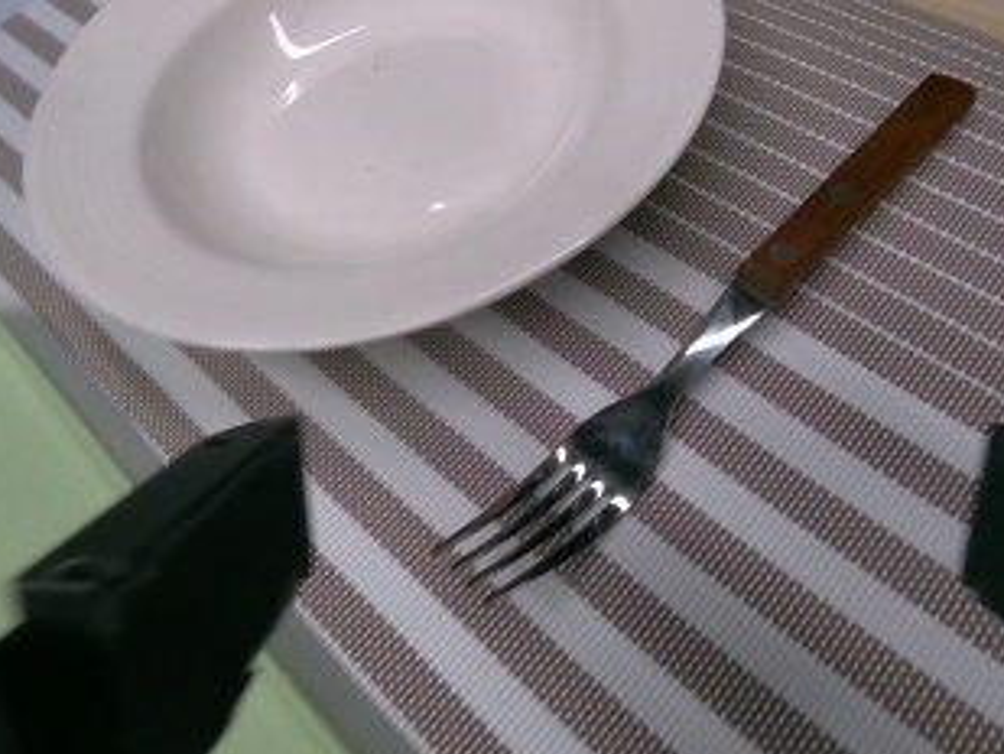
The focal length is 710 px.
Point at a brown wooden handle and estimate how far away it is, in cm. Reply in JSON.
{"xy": [898, 144], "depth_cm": 20.3}
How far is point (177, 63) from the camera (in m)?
0.238
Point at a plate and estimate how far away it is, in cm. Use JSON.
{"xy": [320, 167], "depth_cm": 23.3}
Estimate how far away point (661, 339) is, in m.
0.194
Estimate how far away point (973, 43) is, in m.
0.244
